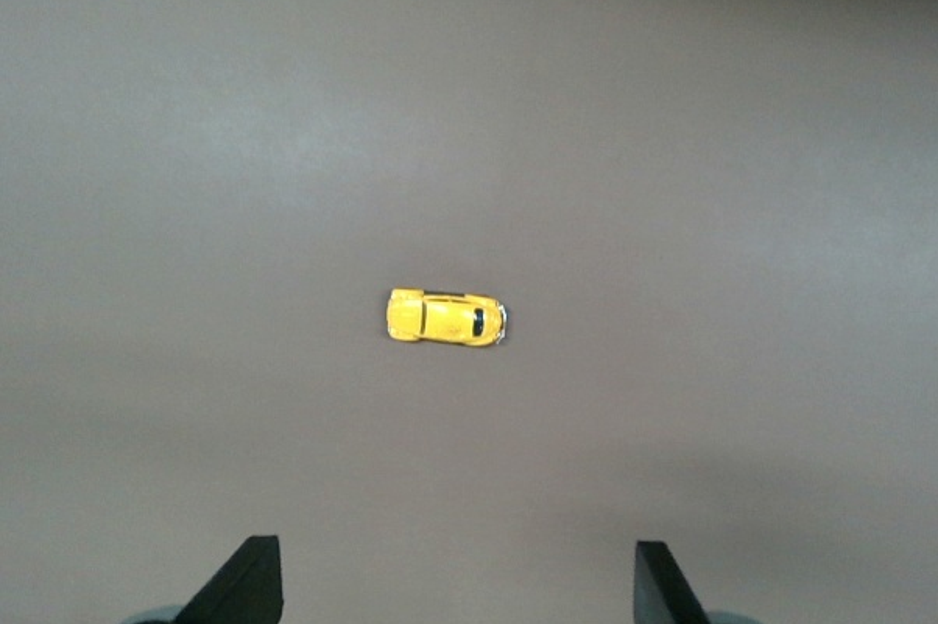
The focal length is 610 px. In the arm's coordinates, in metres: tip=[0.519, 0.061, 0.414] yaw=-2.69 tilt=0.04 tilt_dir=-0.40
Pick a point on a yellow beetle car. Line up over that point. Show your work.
Yellow beetle car: pixel (421, 315)
Where the gripper would land: (499, 359)
Offset right in the image ≈ -0.068 m
Offset up in the image ≈ 0.045 m
Image right, in the arm's axes = (cos(yaw), sin(yaw)) = (cos(-2.69), sin(-2.69)) = (-0.900, -0.436)
Image up, in the arm's axes = (-sin(yaw), cos(yaw)) = (0.436, -0.900)
Move = offset right · image right + offset up · image up = -0.068 · (-0.900, -0.436) + 0.045 · (0.436, -0.900) = (0.081, -0.011) m
New position = tip + move = (0.519, 0.061) + (0.081, -0.011) = (0.600, 0.050) m
Distance to move = √(0.081² + (-0.011)²) = 0.082 m
Lined up before the move (within 0.02 m)? 0.082 ≥ 0.02, so no
